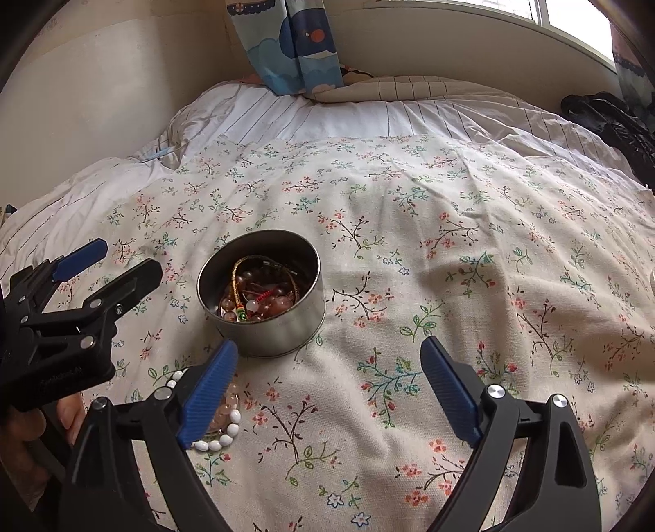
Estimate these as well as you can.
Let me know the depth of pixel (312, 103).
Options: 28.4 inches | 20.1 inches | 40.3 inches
28.4 inches
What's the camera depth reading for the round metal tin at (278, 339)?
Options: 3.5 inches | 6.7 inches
6.7 inches
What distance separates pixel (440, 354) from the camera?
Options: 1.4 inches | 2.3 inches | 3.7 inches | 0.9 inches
3.7 inches
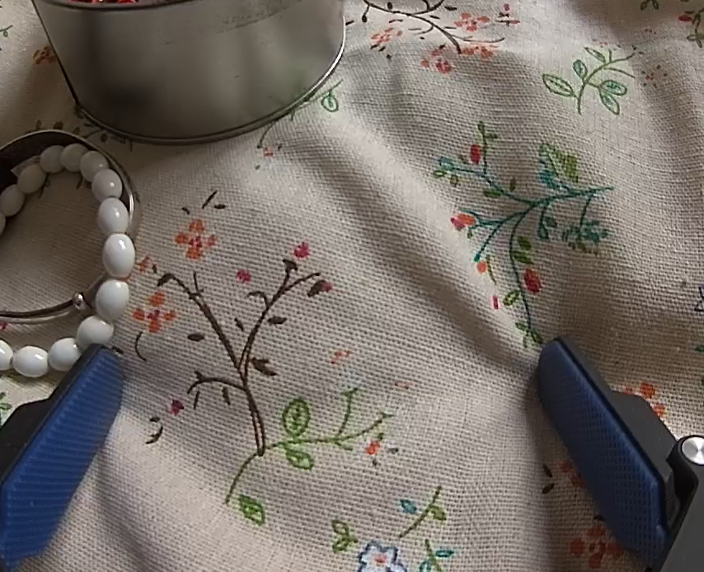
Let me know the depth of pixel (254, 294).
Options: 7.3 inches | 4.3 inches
4.3 inches
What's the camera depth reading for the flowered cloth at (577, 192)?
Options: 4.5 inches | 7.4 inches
4.5 inches
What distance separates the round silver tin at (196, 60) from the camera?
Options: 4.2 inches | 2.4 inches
4.2 inches
